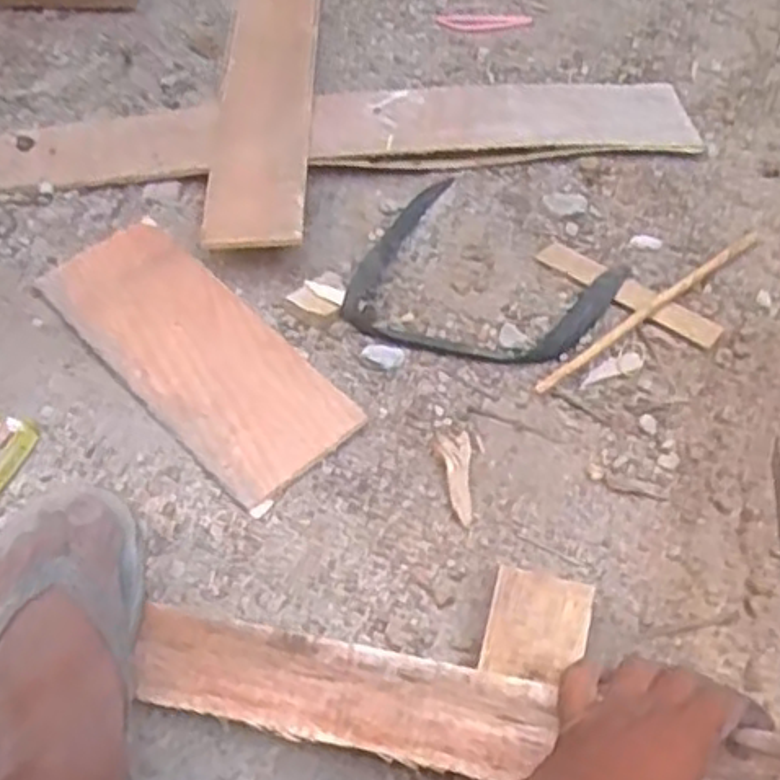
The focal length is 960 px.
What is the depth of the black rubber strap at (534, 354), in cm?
77.8
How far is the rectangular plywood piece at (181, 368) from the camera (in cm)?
74.8
